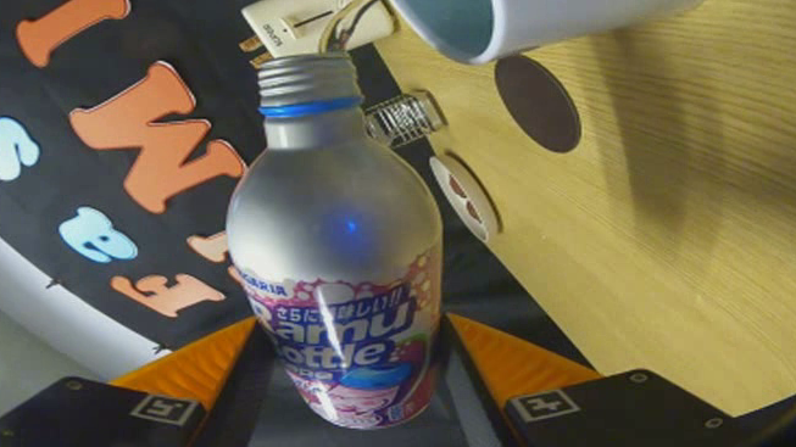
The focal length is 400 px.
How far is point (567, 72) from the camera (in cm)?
20.7
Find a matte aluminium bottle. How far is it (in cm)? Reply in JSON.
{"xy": [335, 216], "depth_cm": 9.9}
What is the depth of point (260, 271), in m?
0.105
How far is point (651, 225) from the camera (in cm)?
20.0
